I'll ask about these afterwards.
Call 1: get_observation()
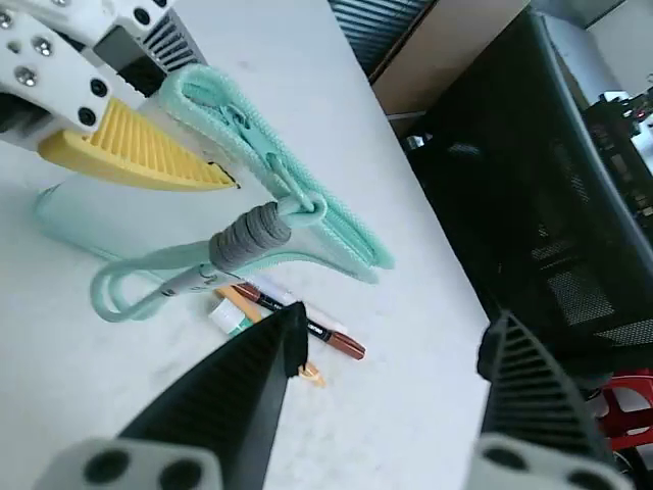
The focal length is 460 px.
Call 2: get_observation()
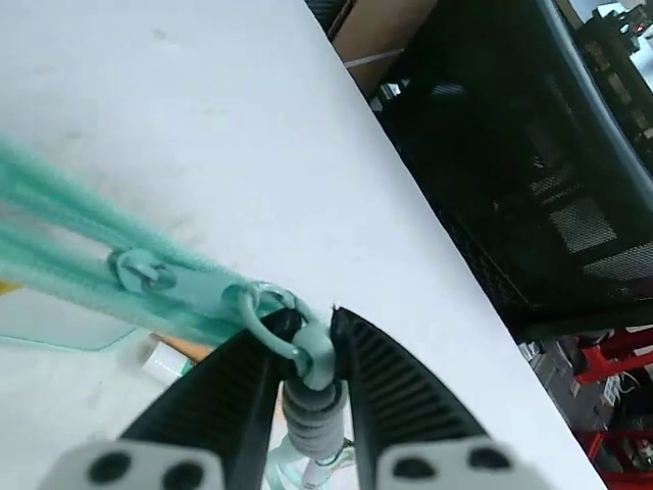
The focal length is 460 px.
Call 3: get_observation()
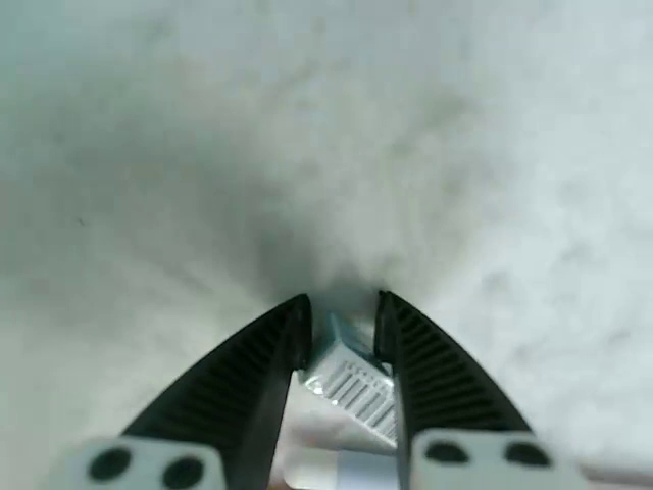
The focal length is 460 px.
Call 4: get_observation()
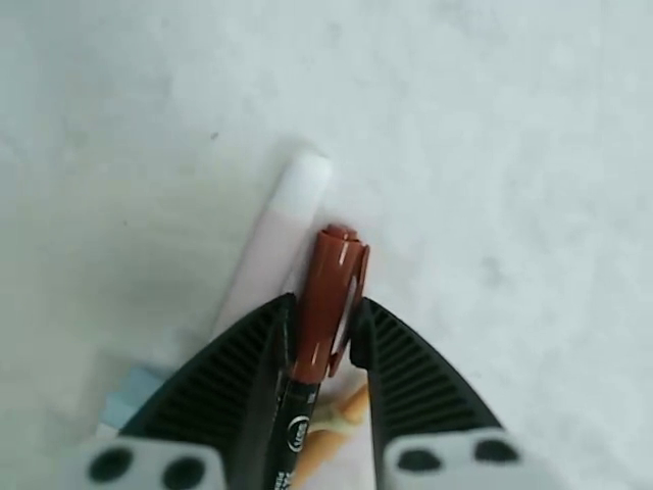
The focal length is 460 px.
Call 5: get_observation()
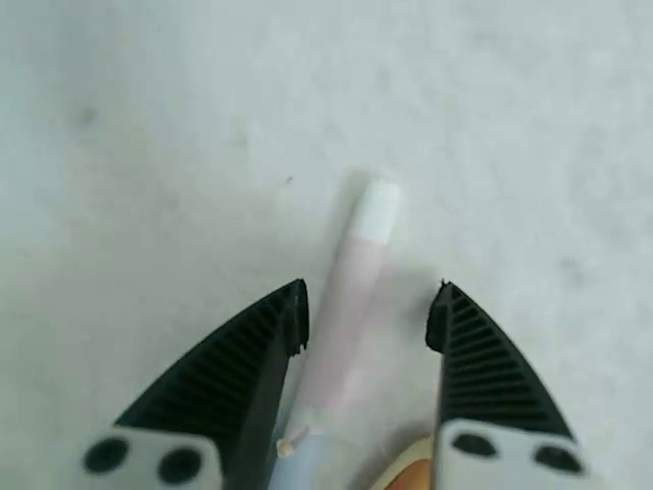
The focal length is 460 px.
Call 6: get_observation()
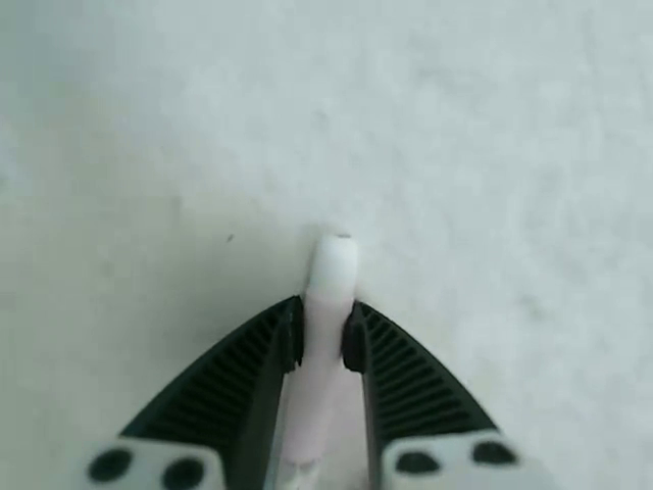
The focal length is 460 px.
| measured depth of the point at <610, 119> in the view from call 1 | 1046 mm |
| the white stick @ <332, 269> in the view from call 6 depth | 134 mm |
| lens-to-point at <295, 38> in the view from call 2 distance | 503 mm |
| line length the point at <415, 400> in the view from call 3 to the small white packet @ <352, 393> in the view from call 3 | 43 mm |
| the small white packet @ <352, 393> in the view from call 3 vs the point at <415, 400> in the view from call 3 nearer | The point at <415, 400> in the view from call 3 |
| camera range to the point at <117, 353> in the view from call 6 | 151 mm |
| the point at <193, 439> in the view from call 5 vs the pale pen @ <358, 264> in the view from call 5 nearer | The point at <193, 439> in the view from call 5 |
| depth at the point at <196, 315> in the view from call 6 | 144 mm |
